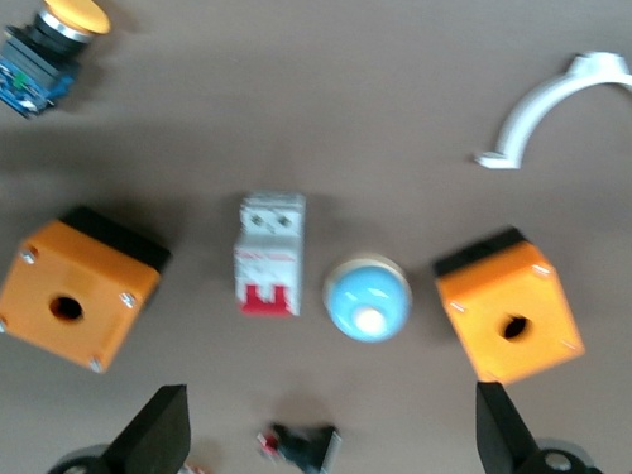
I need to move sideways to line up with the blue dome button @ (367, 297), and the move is 1.4 centimeters to the right.
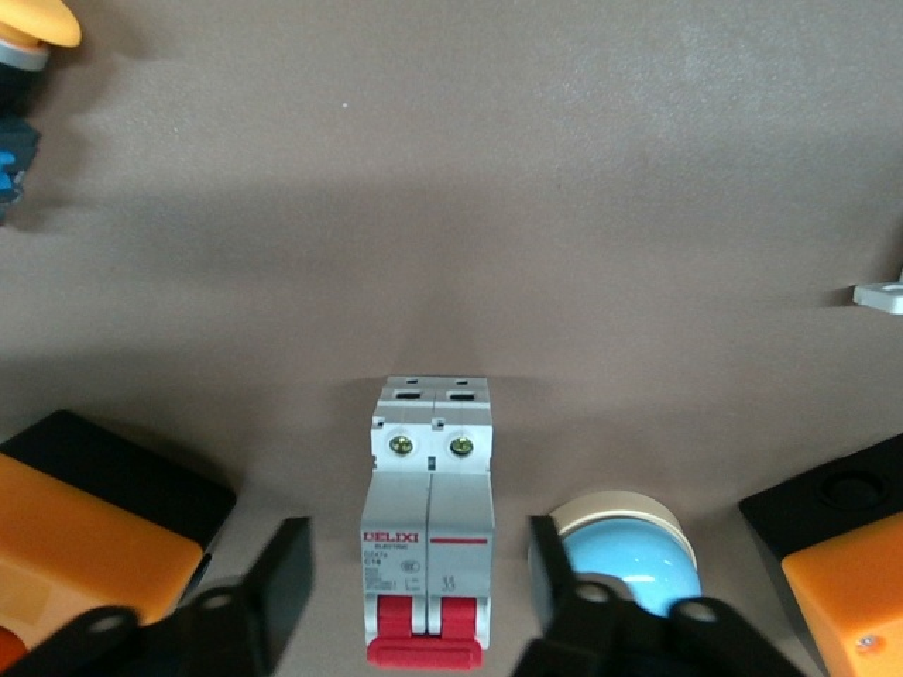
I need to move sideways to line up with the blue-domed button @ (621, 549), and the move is 6.9 centimeters to the right.
